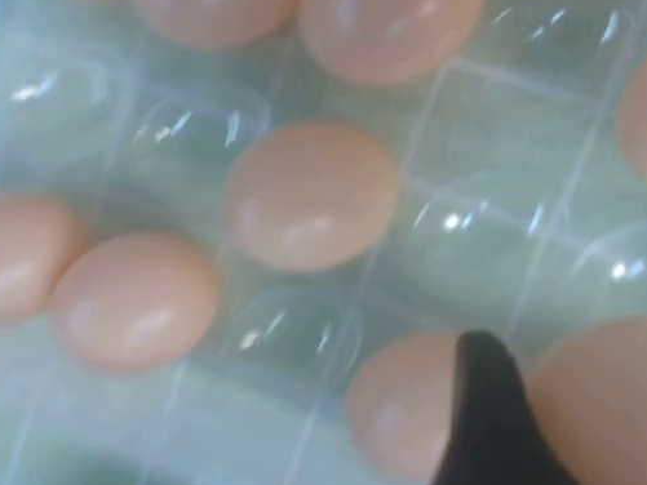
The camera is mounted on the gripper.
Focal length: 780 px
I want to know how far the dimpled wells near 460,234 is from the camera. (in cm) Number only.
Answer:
22.9
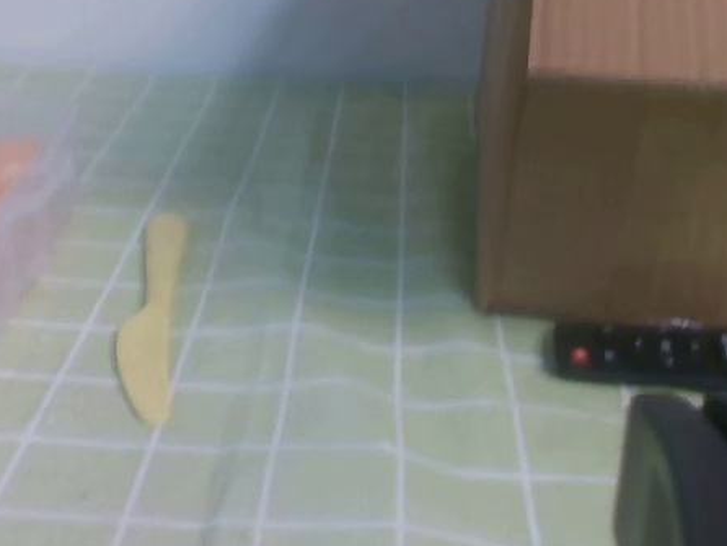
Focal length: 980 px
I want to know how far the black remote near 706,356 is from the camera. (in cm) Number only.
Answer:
42.2
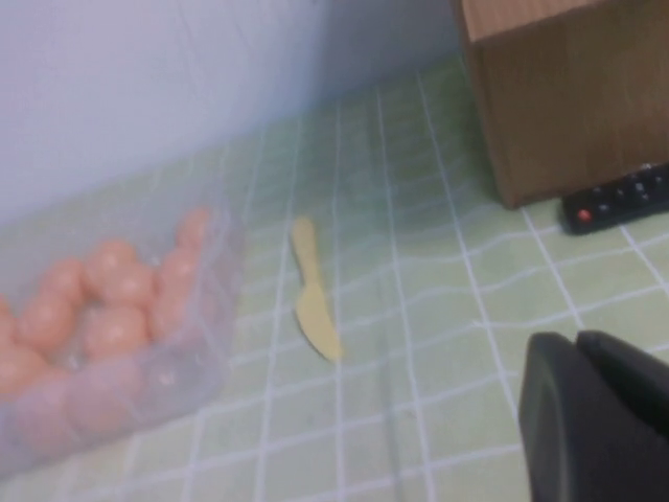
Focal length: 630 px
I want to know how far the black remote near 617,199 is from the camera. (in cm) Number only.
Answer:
39.1
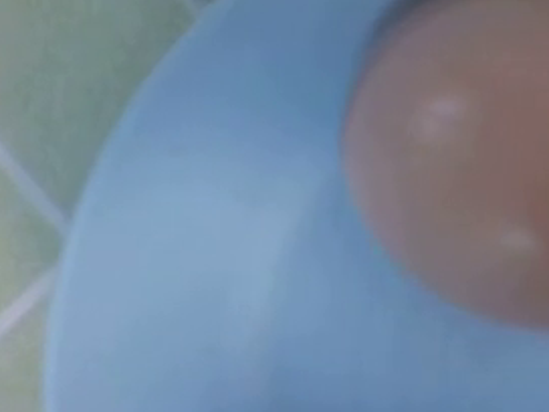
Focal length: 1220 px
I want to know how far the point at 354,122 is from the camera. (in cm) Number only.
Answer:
16.2
